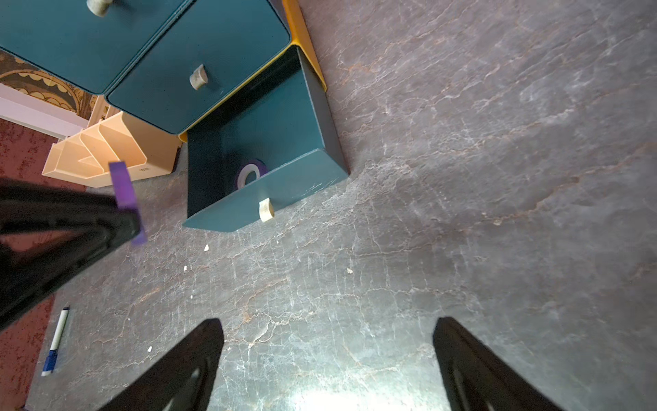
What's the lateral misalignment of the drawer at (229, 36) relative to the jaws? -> left: 89 millimeters
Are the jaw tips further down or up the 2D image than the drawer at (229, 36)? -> down
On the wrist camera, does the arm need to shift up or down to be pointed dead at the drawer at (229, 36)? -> up
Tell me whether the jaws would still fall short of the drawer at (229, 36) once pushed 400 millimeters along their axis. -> no
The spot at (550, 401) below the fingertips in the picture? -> yes
